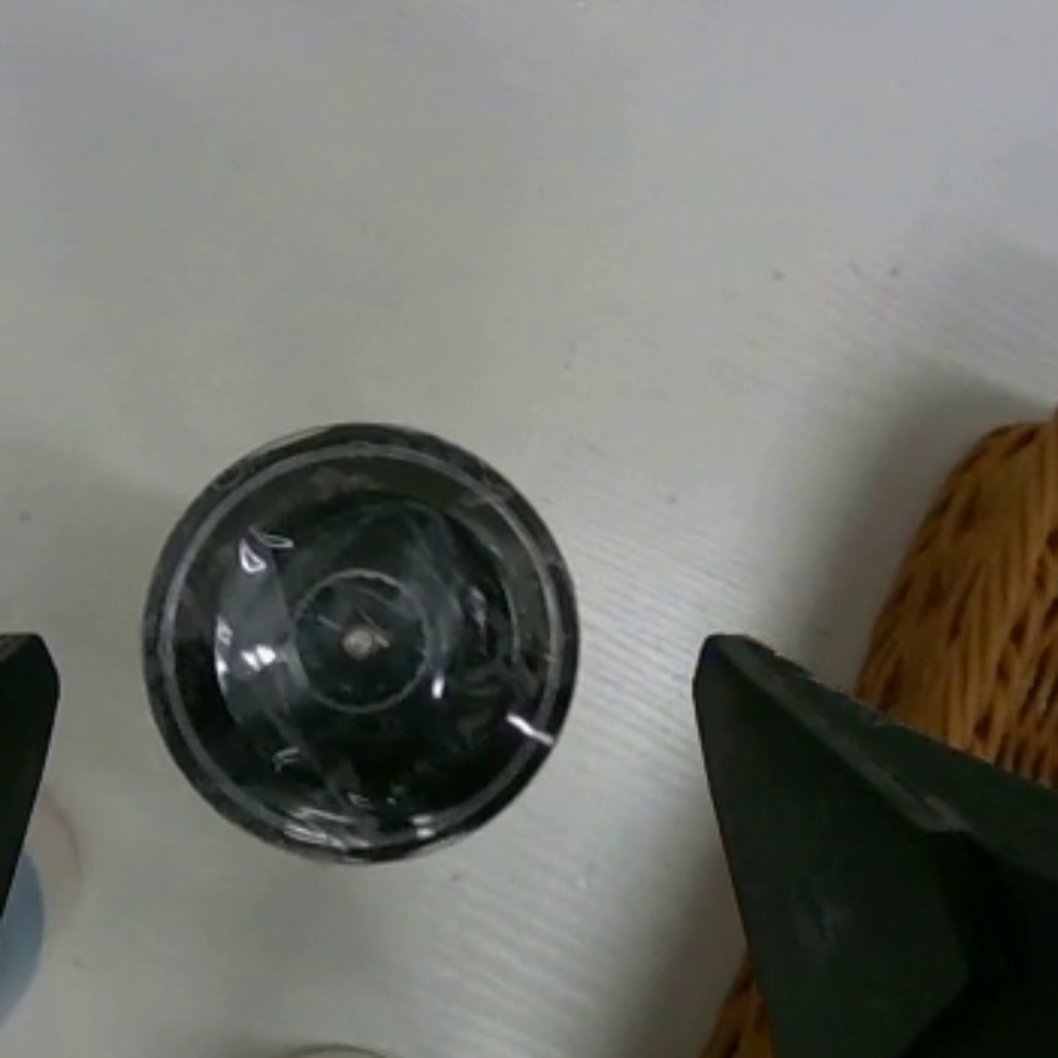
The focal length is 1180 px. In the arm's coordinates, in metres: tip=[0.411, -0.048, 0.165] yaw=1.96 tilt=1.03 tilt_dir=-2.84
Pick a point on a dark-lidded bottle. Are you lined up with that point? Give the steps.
Dark-lidded bottle: pixel (358, 639)
Going straight down, the gripper lands at: (357, 668)
Offset right in the image ≈ 0.000 m
Offset up in the image ≈ 0.004 m
Image right, in the arm's axes = (cos(yaw), sin(yaw)) = (cos(1.96), sin(1.96)) = (-0.379, 0.925)
Image up, in the arm's axes = (-sin(yaw), cos(yaw)) = (-0.925, -0.379)
Move = offset right × image right + offset up × image up = 0.000 × (-0.379, 0.925) + 0.004 × (-0.925, -0.379) = (-0.004, -0.002) m
Goal = tip + move = (0.411, -0.048) + (-0.004, -0.002) = (0.407, -0.050) m
Distance to move = √((-0.004)² + (-0.002)²) = 0.004 m
Lined up (within 0.02 m)? 0.004 < 0.02, so yes
